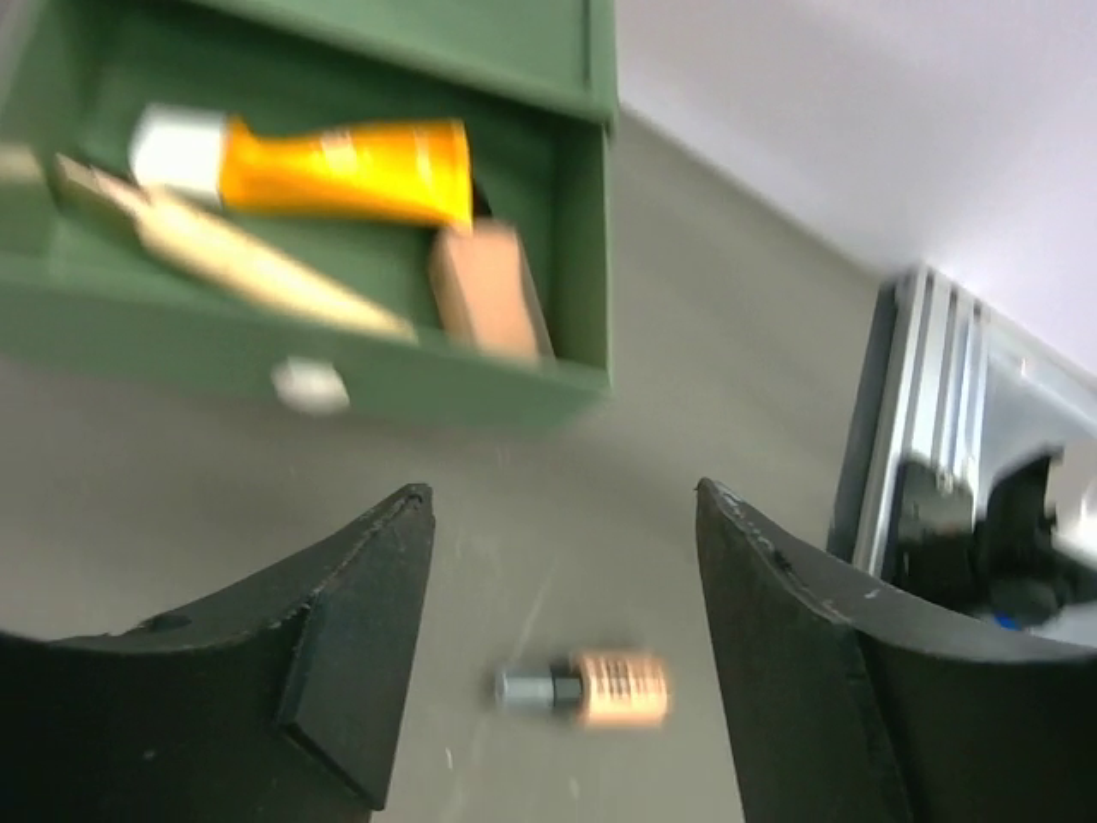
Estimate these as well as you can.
Need to know how long the beige bottle at (604, 690) is before moving on. In inches, please.
=> about 3.7 inches
Before I do anything, I need to know how wide the beige bottle at (604, 690) is. In inches, please.
=> about 1.4 inches
How far away does the orange tube at (405, 172) sit from the point where this was shot? In inches, please.
=> about 9.6 inches
In three-dimensional space, how far apart are the box at (86, 304) and the orange tube at (405, 172)? In inches, please.
=> about 4.5 inches
